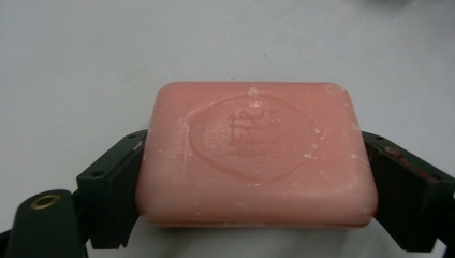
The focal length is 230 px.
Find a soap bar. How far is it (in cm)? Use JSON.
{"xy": [257, 154], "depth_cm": 6.7}
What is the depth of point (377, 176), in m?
0.073
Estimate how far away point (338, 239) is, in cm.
8.9
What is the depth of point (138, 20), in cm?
14.9
